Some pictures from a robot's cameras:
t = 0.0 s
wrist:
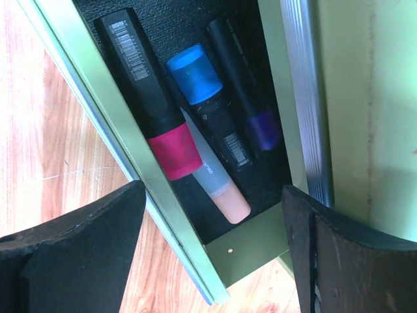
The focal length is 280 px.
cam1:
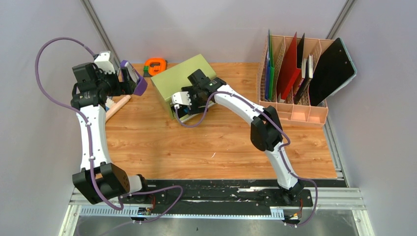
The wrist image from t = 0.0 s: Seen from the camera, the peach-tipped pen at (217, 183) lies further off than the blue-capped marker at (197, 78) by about forty-two millimetres.
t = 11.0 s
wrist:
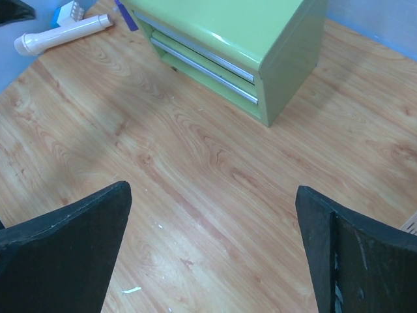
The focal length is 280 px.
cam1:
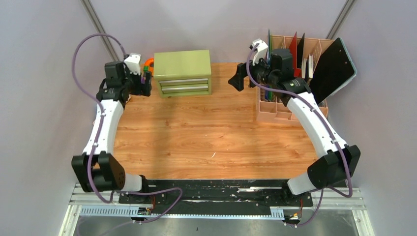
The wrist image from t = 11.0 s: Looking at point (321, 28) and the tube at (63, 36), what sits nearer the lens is point (321, 28).
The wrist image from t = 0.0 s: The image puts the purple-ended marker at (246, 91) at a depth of two hundred millimetres.
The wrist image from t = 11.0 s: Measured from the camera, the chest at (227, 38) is three hundred twenty-five millimetres away.
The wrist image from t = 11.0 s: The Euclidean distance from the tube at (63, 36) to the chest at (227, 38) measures four hundred ninety-six millimetres.
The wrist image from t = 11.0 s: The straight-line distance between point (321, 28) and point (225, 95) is one hundred eighty-four millimetres.
